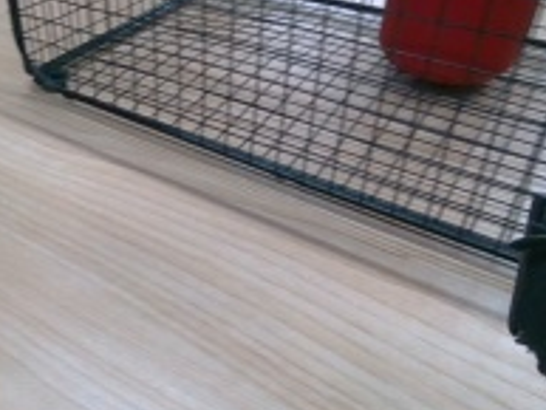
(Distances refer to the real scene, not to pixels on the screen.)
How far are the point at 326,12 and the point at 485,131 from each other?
6.90 inches

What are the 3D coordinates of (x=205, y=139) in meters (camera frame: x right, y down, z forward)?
(-0.032, -0.030, 0.286)

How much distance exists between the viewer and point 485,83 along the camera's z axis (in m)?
0.342

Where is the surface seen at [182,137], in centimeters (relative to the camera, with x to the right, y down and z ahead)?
(-4.3, -3.2, 28.9)

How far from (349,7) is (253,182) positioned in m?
0.212

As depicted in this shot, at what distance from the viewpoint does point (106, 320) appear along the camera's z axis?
0.681 feet

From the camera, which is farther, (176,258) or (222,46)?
(222,46)

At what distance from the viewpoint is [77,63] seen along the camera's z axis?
0.352m

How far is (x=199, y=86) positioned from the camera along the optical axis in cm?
34.2

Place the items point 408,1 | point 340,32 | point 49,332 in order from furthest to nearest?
point 340,32, point 408,1, point 49,332

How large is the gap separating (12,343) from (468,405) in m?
0.143

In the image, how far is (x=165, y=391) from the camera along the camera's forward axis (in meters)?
0.189

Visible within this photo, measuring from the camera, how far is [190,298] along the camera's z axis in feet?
0.720

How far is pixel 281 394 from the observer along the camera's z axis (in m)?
0.193

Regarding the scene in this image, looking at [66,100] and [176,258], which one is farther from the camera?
[66,100]

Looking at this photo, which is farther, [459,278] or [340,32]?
[340,32]

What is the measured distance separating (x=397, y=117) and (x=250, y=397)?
18.2 cm

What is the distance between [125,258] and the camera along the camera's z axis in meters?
0.231

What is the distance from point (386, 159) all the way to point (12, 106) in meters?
0.195

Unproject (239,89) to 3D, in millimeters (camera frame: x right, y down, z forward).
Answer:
(-20, -64, 340)

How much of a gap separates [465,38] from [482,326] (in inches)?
6.12

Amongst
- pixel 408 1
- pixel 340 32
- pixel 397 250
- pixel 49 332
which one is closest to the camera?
pixel 49 332

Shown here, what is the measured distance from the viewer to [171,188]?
268 millimetres
